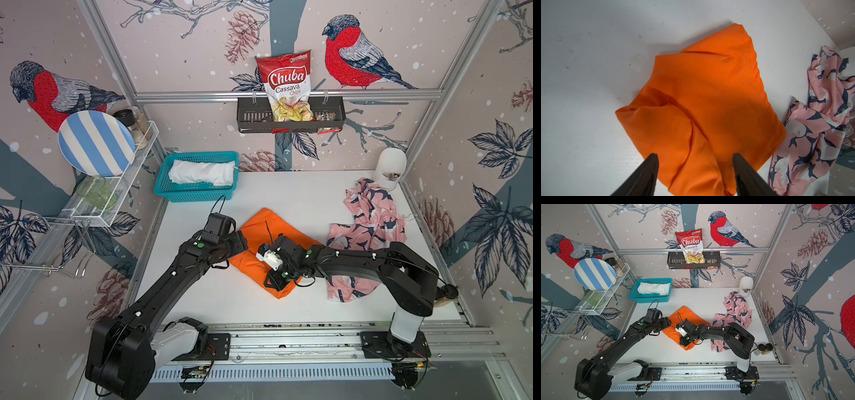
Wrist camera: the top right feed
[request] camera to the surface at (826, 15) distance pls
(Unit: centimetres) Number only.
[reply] 44.1
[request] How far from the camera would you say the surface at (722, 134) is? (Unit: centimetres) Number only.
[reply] 23.7
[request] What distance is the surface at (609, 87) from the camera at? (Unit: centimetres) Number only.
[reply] 16.4
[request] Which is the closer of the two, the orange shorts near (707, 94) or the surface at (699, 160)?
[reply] surface at (699, 160)
